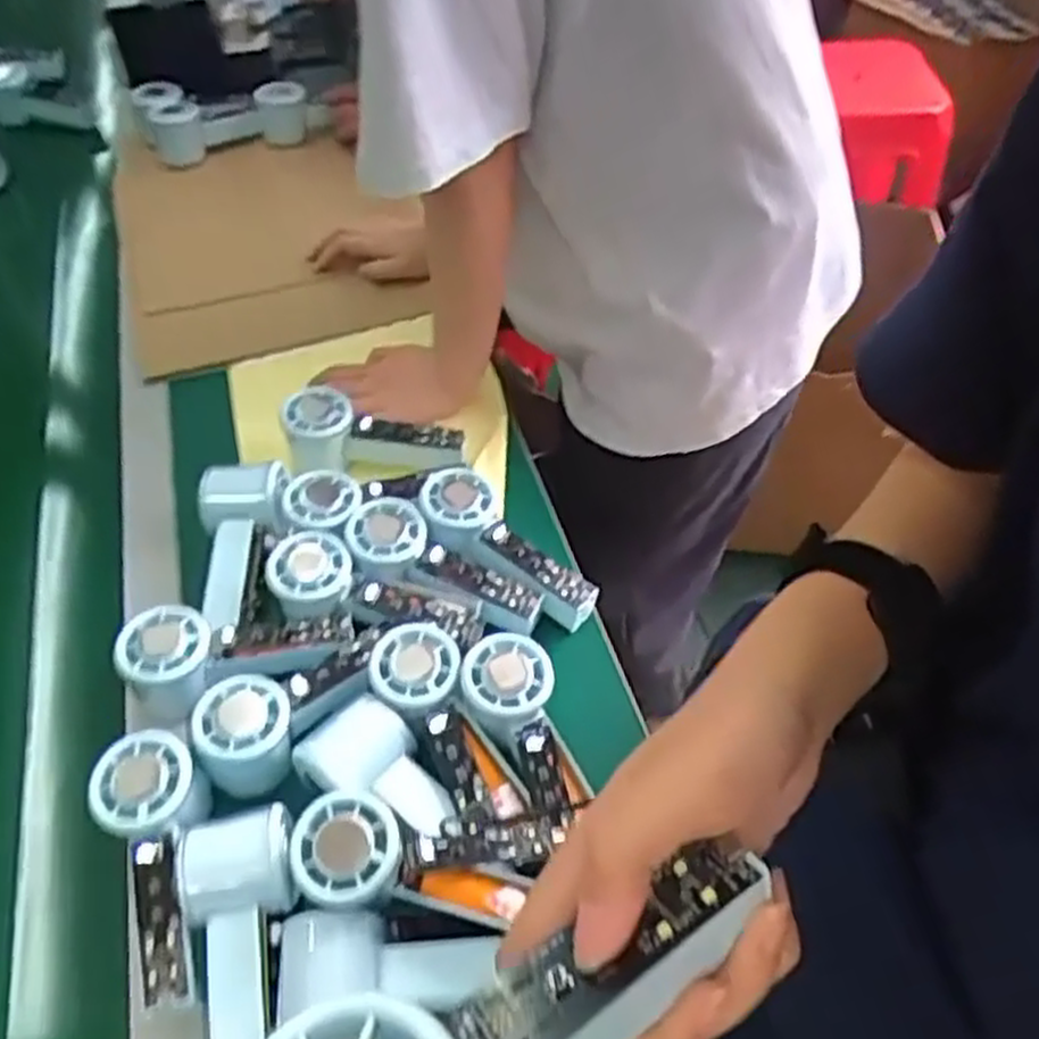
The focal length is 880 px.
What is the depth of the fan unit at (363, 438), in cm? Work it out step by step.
Opposite edges: (284, 432), (460, 431)
Real span ≈ 14.9 cm
Span in pixels = sqrt((460 - 284)^2 + (432 - 431)^2) = 176 px
Depth = focal length * real span / span in pixels = 880 * 14.9 / 176 = 74.5 cm
